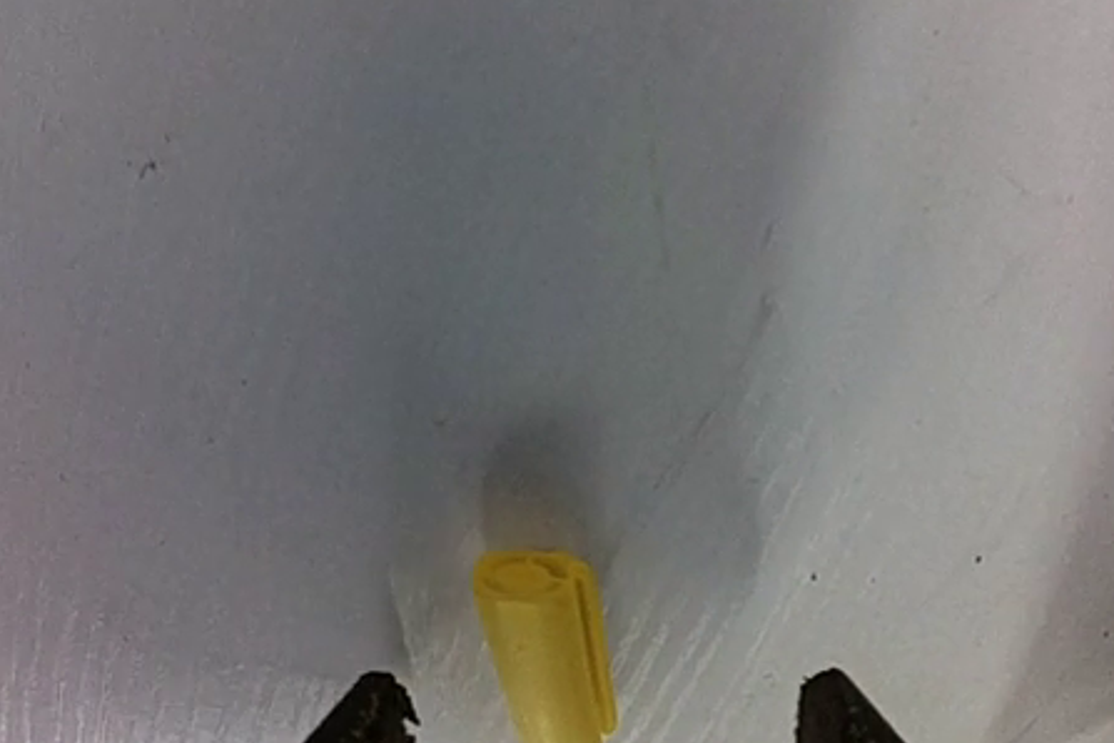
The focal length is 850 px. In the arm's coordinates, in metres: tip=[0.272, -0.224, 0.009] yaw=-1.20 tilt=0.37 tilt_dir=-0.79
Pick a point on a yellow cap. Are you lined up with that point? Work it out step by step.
Yellow cap: at (542, 614)
Where the gripper would land: (600, 677)
Gap right in the image ≈ -0.007 m
Gap up in the image ≈ 0.013 m
Image right, in the arm's axes = (cos(yaw), sin(yaw)) = (cos(-1.20), sin(-1.20)) = (0.362, -0.932)
Image up, in the arm's axes = (-sin(yaw), cos(yaw)) = (0.932, 0.362)
Move = gap right × image right + gap up × image up = -0.007 × (0.362, -0.932) + 0.013 × (0.932, 0.362) = (0.010, 0.011) m
New position = tip + move = (0.272, -0.224) + (0.010, 0.011) = (0.282, -0.213) m
Length of the move = √(0.010² + 0.011²) = 0.015 m
Lined up (within 0.02 m)? 0.015 < 0.02, so yes
